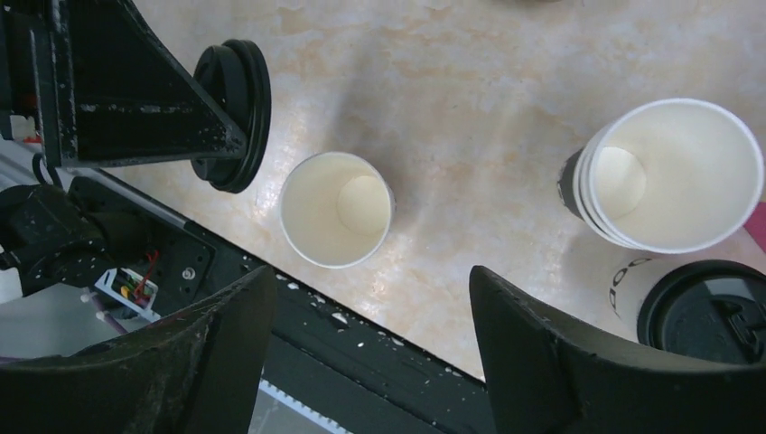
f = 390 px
Identify whether the black lid at (703, 309) is left or right of the gripper in the image. Reply in plain English.

For alignment with the black lid at (703, 309), the direction of travel is right.

Would moving the gripper 300 millimetres in its pointing direction leave it still before the cup at (336, 198)? True or false?

False.

If you want to line up with the cup at (336, 198), is it a left or a right move? Reply in plain English.

Horizontally, the cup at (336, 198) is offset from the gripper to the left.

How far should the end effector advance along its axis to be level with the black lid at (703, 309)? Report lengths in mm. Reply in plain English.

The axial distance from the jaws to the black lid at (703, 309) is 32 millimetres.

